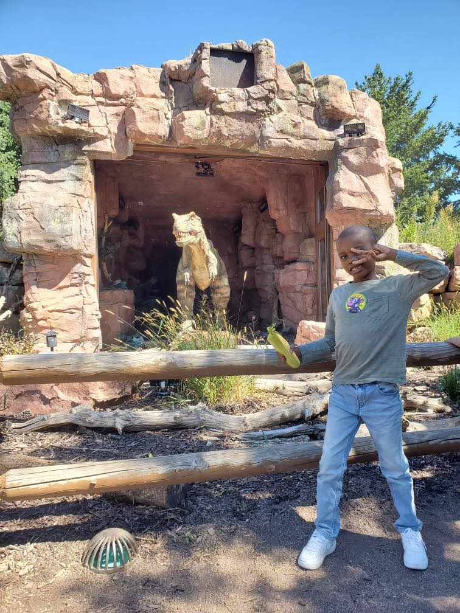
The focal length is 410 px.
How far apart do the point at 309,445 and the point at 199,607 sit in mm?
1028

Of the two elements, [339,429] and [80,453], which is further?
[80,453]

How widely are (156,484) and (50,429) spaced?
6.76 feet

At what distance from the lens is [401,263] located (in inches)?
76.5

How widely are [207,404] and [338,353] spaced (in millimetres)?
2547

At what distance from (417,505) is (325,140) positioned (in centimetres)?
519

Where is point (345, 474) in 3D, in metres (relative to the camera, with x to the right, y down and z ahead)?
(0.82, 1.20, 2.90)

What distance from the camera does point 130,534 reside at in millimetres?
2170

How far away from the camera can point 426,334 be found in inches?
241

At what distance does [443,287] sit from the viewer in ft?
23.1

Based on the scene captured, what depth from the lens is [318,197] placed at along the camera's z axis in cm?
732

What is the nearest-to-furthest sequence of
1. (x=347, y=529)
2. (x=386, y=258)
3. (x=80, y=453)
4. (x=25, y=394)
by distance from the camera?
(x=386, y=258) < (x=347, y=529) < (x=80, y=453) < (x=25, y=394)

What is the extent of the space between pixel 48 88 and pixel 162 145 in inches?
62.8

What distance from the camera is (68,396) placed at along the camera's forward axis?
5035 mm

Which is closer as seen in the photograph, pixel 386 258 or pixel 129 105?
pixel 386 258

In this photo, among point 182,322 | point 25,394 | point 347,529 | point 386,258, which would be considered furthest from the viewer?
point 182,322

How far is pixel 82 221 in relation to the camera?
18.2ft

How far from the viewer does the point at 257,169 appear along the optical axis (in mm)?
8438

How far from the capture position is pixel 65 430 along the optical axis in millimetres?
3797

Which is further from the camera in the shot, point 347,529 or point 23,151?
point 23,151

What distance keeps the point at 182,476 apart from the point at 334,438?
0.84 metres

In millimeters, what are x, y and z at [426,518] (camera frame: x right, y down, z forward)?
(1150, 1239, 2371)

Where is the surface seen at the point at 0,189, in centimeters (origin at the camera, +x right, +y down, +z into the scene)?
(-504, -257, 890)
